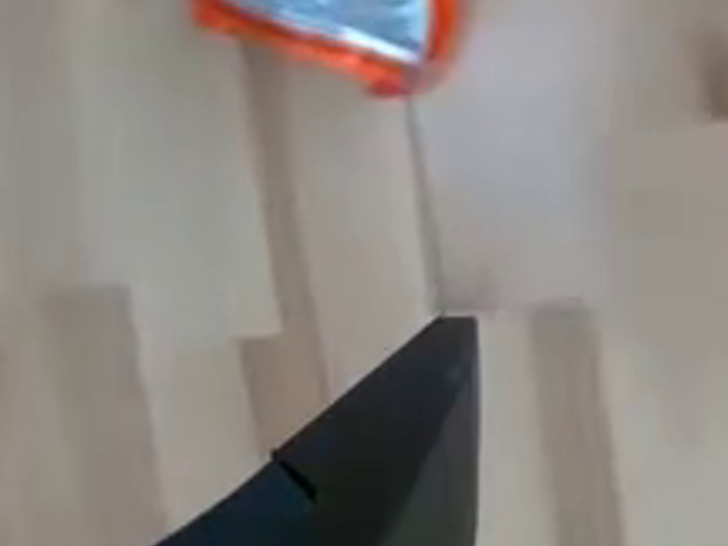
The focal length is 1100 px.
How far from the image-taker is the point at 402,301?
0.993 feet

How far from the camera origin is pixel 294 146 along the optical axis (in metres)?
0.30

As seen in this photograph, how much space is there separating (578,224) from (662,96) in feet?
0.13

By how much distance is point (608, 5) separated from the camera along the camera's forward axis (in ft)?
0.90

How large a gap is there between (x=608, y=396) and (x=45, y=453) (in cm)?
16.5

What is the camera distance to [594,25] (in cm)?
27.5

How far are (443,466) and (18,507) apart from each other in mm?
288

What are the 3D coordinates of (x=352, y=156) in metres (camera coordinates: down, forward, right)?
(-0.032, 0.300, -0.002)

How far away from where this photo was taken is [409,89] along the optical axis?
285 mm

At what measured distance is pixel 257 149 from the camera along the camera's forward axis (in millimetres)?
307

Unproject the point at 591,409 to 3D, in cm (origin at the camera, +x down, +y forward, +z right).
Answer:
(3.7, 29.2, 6.2)

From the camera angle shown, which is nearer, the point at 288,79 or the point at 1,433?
the point at 288,79

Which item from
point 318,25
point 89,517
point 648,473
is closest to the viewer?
point 318,25

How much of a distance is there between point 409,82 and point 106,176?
95mm

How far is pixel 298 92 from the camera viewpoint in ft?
0.99

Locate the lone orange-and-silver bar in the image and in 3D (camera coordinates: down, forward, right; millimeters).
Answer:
(331, 1), at (-67, 270, -7)

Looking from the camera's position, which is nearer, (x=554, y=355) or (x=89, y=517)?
(x=554, y=355)

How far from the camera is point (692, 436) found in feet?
0.94
